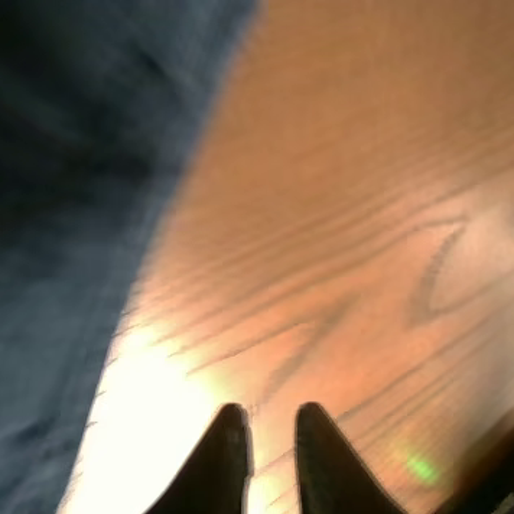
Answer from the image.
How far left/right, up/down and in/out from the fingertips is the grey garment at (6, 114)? Move the gripper 2.9 in left, 2.0 in up and 2.5 in forward.
